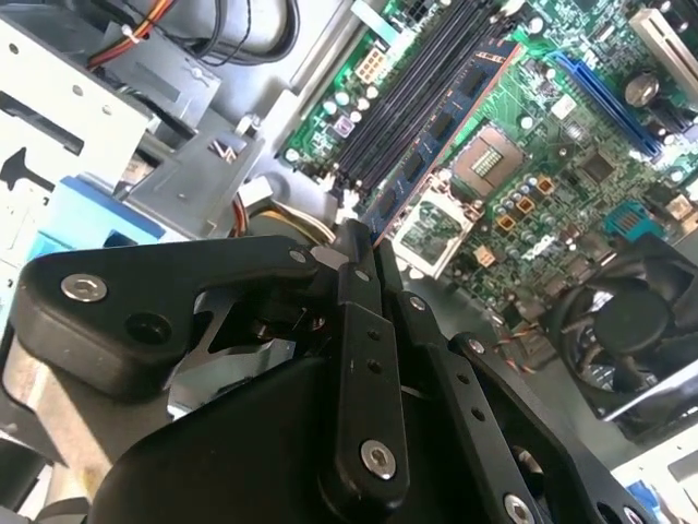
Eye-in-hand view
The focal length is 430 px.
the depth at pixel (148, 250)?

Around 0.085 m

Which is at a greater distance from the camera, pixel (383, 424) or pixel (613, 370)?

Pixel (613, 370)

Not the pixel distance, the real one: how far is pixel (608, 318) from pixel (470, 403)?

Around 0.234 m

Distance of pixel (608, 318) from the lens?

Around 0.269 m

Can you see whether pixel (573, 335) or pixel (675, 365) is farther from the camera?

Pixel (573, 335)

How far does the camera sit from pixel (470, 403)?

Around 0.083 m

